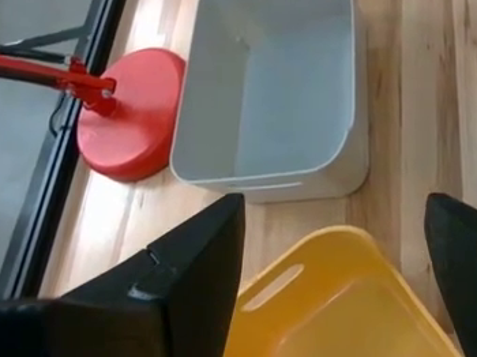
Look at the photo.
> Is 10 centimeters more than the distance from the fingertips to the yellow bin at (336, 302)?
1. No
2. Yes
1.
